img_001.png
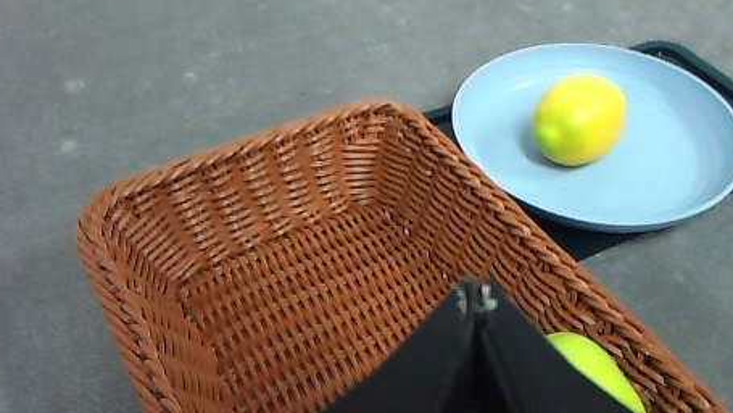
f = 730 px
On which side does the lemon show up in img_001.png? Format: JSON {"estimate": "right"}
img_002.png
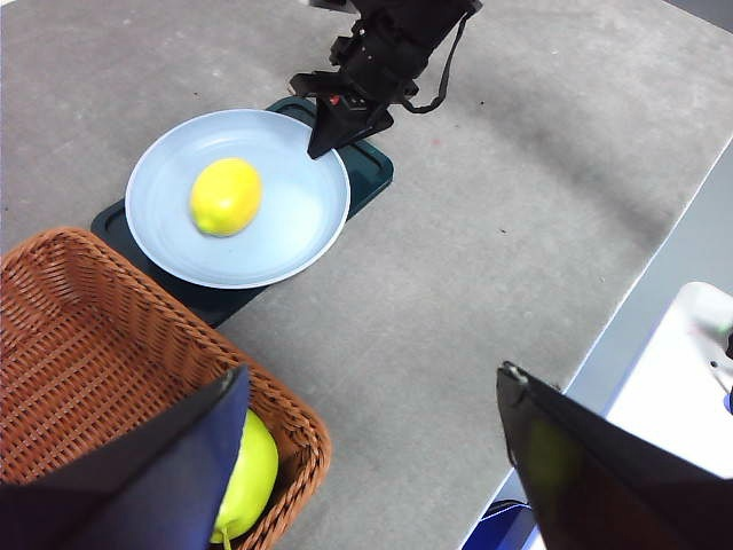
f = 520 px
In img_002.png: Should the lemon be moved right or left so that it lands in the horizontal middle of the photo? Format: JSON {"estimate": "right"}
